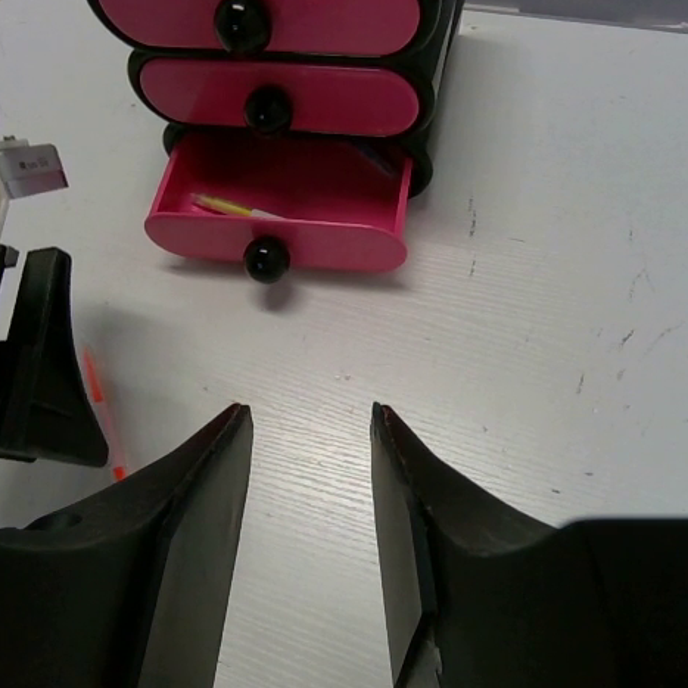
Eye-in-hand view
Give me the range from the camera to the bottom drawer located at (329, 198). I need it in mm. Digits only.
421
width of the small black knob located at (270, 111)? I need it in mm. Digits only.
29
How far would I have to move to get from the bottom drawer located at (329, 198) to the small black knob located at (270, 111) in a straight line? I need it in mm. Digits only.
90
